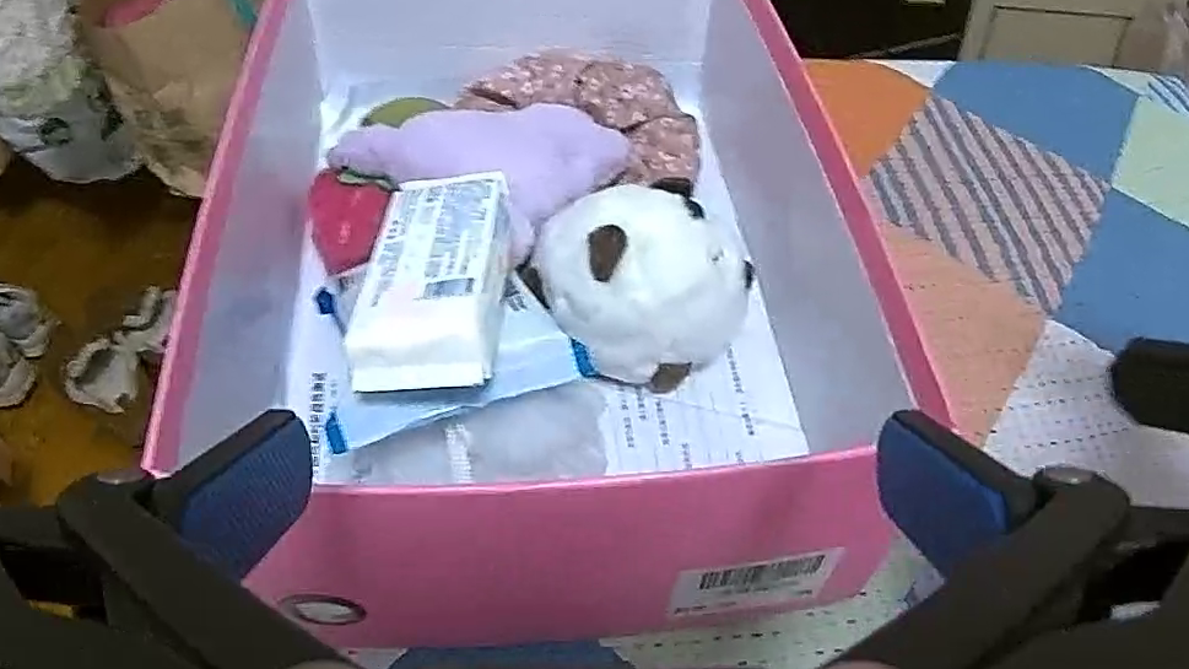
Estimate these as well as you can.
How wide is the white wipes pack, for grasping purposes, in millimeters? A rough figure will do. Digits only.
45
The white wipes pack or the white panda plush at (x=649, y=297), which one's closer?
white wipes pack
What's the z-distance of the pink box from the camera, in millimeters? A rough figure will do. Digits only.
221
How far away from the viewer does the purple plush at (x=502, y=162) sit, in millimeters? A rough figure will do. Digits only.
343
